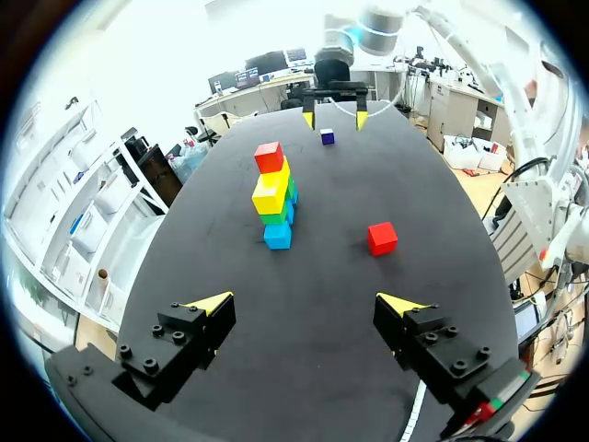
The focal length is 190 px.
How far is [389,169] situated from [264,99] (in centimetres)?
313.7

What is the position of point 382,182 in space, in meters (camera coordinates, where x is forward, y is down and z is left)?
(0.332, -0.079, -0.145)

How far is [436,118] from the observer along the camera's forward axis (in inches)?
56.60

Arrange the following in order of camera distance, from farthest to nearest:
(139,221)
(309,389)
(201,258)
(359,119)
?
(139,221) > (359,119) > (201,258) > (309,389)

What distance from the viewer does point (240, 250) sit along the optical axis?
291mm

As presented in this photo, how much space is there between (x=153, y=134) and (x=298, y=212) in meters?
2.56

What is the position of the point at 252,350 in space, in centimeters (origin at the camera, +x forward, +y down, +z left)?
(19.1, 14.8, 6.1)

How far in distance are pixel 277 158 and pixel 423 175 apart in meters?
0.29

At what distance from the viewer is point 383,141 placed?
42.7 centimetres

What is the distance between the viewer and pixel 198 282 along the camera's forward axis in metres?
0.27

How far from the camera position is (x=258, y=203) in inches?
9.11

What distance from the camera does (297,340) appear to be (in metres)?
0.19

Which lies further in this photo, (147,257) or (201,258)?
(147,257)

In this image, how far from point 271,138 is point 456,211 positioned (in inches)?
20.41

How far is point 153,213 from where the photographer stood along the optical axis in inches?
63.32

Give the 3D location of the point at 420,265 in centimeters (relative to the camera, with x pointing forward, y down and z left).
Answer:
(21.9, 5.3, -15.4)

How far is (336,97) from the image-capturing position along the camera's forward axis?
34.2 centimetres

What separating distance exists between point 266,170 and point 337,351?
0.24 meters

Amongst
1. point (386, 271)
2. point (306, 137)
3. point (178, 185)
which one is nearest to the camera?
point (386, 271)

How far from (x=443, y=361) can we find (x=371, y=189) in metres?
0.31

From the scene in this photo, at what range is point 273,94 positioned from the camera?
2.57 metres

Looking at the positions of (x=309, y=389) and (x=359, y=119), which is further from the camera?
(x=359, y=119)

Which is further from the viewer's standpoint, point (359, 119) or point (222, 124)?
point (222, 124)
